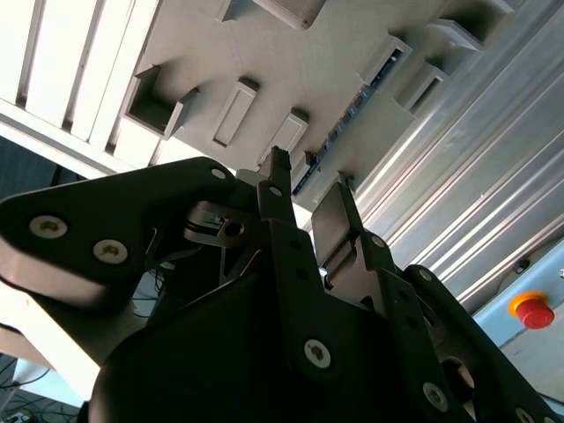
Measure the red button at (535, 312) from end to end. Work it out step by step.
Real size: about 2.8 cm
Endpoints: (523, 324), (545, 303)
Apparent size = sqrt((545 - 523)^2 + (324 - 303)^2) = 30 px
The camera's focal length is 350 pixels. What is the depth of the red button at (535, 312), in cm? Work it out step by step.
Depth = focal length * real size / apparent size = 350 * 2.8 / 30 = 32.7 cm
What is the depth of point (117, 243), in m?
0.073
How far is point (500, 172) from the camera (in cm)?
30.9
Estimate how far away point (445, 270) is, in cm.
37.1
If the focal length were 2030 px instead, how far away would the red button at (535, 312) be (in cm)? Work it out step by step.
Depth = focal length * real size / apparent size = 2030 * 2.8 / 30 = 189.5 cm
